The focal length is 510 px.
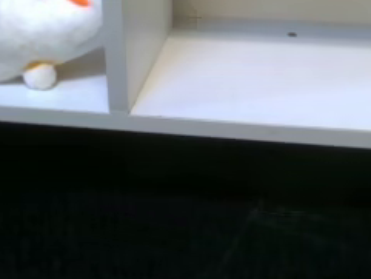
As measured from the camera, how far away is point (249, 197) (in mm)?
394

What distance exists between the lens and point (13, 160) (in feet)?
1.442

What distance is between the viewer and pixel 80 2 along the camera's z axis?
0.331 m

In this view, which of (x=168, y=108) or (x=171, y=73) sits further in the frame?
(x=171, y=73)

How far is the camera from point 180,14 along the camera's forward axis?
481 mm

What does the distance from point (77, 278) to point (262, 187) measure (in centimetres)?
15.9

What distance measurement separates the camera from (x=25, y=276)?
327 millimetres

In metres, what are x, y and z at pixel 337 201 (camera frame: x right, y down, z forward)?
(0.116, 0.046, 0.389)

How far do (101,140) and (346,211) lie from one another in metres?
0.222

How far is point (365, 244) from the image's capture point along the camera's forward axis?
0.350m

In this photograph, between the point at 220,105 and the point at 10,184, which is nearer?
the point at 220,105

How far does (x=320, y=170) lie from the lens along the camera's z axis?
42.1cm

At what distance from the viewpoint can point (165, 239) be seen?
355 millimetres

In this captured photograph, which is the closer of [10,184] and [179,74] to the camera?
[179,74]

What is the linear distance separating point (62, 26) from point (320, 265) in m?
0.231

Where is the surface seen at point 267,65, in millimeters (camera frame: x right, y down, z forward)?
(64, -58, 392)

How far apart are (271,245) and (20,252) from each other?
0.170 metres

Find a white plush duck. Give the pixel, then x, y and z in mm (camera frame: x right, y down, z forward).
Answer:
(15, 25), at (-112, -76, 329)
